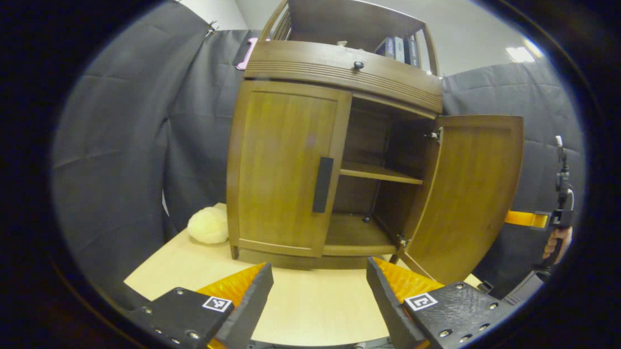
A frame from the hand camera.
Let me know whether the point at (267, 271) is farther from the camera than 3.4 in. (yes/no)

Yes

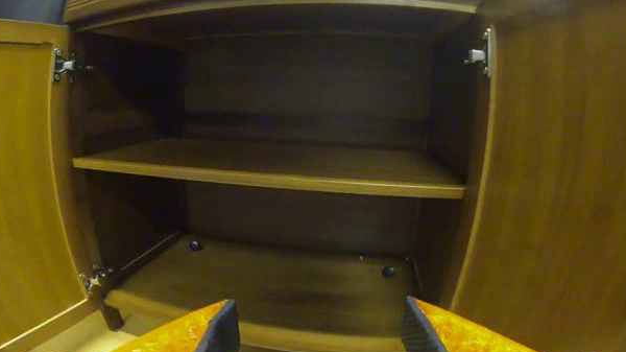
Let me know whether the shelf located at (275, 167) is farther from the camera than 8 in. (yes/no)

Yes

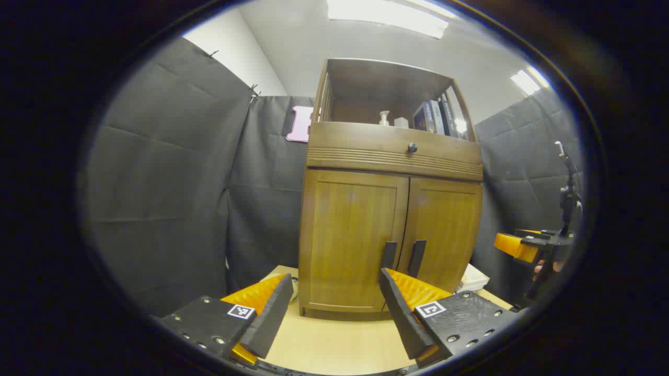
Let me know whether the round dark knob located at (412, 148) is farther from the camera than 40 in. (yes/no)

No

